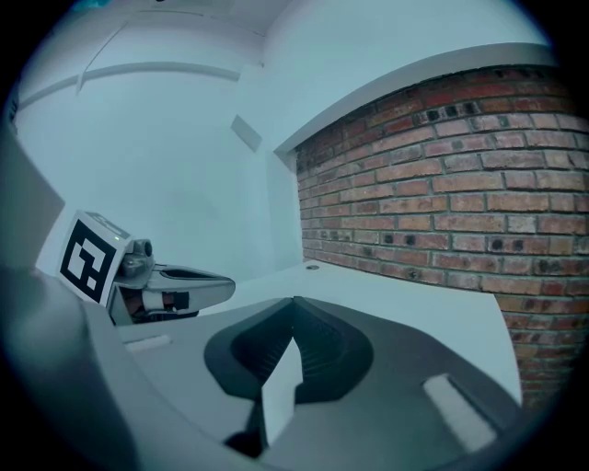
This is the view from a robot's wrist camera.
closest between the spot at (x=375, y=246) and the spot at (x=292, y=196): the spot at (x=375, y=246)
